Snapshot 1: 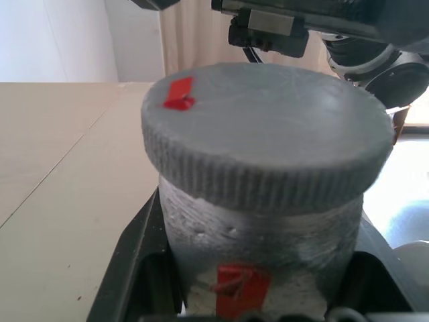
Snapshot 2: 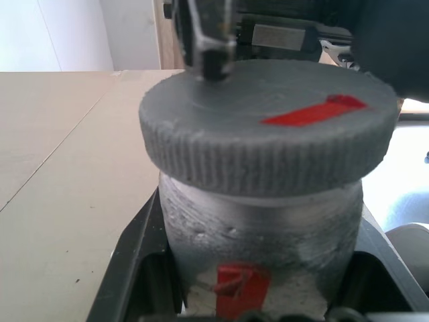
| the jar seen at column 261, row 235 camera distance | 5.5cm |
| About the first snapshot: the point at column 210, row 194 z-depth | 5.7cm |
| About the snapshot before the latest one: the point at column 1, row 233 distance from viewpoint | 25.9cm |
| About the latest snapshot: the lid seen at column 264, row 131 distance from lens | 5.2cm |
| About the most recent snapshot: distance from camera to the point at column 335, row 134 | 5.0cm |
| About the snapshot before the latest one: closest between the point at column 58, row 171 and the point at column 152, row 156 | the point at column 152, row 156 |
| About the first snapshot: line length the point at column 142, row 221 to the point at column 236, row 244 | 2.6cm |
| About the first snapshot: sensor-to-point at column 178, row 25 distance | 100.6cm |
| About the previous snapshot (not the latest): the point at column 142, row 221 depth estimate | 6.9cm |
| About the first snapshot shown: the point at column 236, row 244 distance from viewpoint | 5.7cm |
